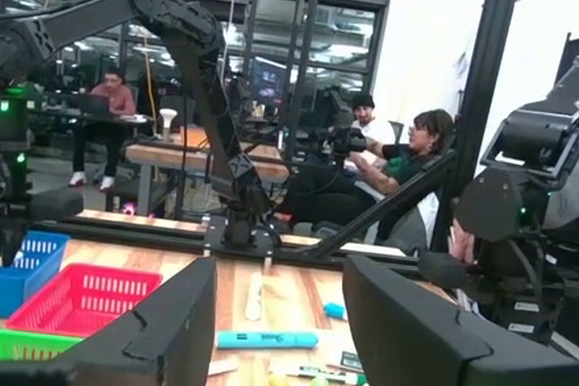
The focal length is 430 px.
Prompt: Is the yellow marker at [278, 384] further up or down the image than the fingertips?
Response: down

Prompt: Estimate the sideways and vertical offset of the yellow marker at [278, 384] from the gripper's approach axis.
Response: right by 2.2 centimetres and down by 25.1 centimetres

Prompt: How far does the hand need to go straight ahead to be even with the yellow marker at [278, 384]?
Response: 23.3 centimetres

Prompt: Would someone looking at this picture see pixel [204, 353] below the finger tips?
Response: yes

